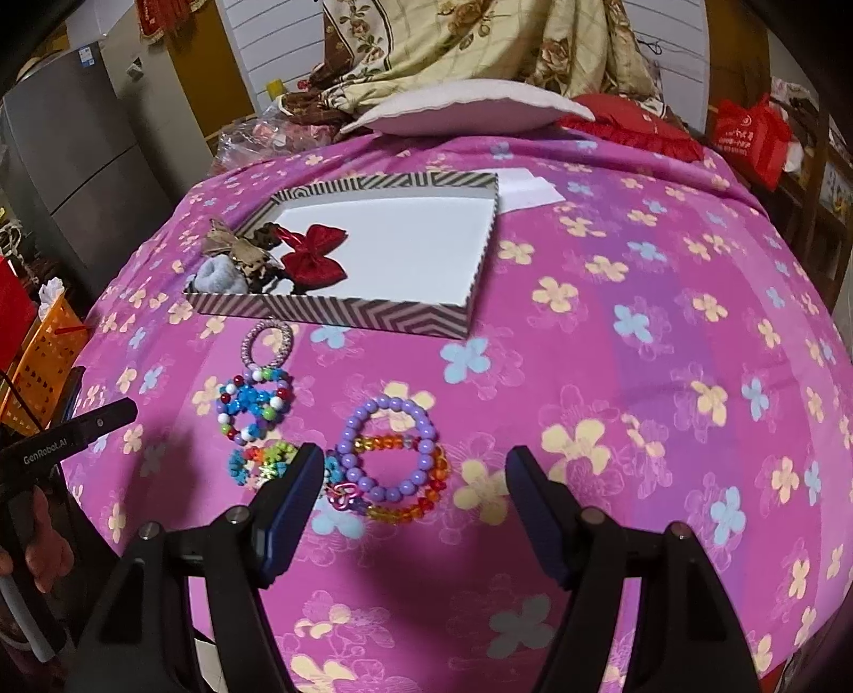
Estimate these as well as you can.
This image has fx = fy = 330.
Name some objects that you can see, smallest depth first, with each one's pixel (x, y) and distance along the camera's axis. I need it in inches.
1. purple bead bracelet: [368, 486], 7.2 in
2. orange bead bracelet: [345, 496], 7.3 in
3. colorful bead bracelet: [268, 462], 7.9 in
4. striped box lid: [442, 320], 9.0 in
5. colorful bead bracelet: [239, 395], 9.3 in
6. colorful bead bracelet: [281, 355], 10.3 in
7. light blue scrunchie: [218, 274], 11.5 in
8. red bow: [308, 267], 12.0 in
9. white pillow: [473, 106], 16.0 in

